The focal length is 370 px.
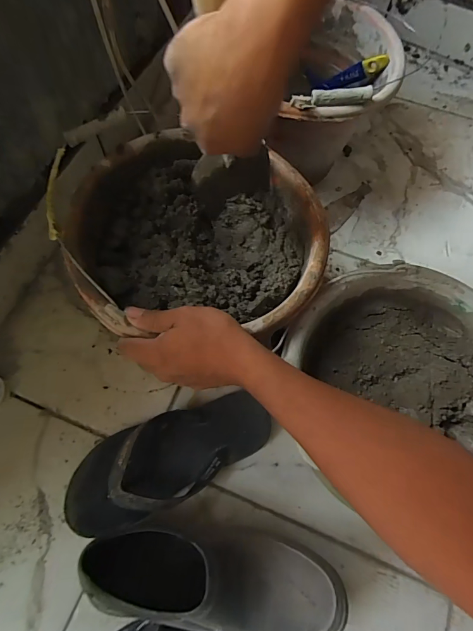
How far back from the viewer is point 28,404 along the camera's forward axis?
509mm

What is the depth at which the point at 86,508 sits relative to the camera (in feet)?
1.42

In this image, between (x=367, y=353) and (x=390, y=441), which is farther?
(x=367, y=353)

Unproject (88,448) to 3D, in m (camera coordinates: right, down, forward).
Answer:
(-0.194, 0.175, 0.484)

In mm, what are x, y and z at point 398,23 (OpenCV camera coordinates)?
(351, -632, 799)

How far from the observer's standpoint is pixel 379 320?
431mm

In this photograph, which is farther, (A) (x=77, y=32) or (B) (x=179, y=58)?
(A) (x=77, y=32)

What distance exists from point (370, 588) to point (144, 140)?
0.59 meters

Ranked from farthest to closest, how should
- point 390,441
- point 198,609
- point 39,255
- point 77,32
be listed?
point 39,255 > point 77,32 > point 198,609 > point 390,441

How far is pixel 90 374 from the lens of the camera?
20.72 inches

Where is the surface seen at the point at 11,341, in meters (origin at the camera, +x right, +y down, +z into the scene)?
(-0.332, 0.039, 0.542)

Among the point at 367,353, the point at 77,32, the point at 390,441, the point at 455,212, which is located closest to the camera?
the point at 390,441

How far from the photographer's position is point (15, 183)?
0.48m

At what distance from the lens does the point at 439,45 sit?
792mm

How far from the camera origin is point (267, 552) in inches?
15.11

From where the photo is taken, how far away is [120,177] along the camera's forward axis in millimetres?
444

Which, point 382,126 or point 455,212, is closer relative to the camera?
point 455,212

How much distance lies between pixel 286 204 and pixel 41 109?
35.0cm

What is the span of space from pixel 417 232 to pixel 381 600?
527 mm

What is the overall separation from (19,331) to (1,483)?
207mm

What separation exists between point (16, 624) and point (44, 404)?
0.803 ft

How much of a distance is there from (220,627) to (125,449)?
200 millimetres

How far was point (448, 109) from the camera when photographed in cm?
74.5
